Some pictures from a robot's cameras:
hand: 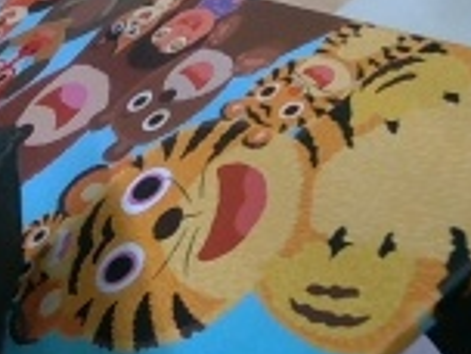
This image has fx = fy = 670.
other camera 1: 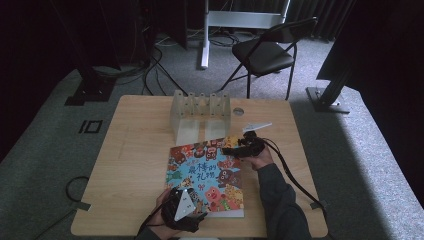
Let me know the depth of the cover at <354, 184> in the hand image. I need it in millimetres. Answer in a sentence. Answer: The distance from the camera to the cover at <354, 184> in the hand image is 91 millimeters.
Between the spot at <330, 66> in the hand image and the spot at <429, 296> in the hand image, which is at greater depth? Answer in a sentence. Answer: Of the spot at <330, 66> in the hand image and the spot at <429, 296> in the hand image, the one with the larger depth is the spot at <330, 66> in the hand image.
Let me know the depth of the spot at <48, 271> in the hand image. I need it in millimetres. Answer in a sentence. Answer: The camera sees the spot at <48, 271> in the hand image at a depth of 108 millimeters.
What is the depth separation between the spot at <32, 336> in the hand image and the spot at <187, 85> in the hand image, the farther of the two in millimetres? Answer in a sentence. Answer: Measured from the camera, the spot at <187, 85> in the hand image sits behind the spot at <32, 336> in the hand image by 49 millimeters.
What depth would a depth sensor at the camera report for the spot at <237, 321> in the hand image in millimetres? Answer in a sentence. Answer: Measured from the camera, the spot at <237, 321> in the hand image is 82 millimeters away.
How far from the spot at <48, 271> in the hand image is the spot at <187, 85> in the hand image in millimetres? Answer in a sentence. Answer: The estimated distance from the spot at <48, 271> in the hand image to the spot at <187, 85> in the hand image is 54 millimeters.
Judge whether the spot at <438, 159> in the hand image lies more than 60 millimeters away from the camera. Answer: Yes.
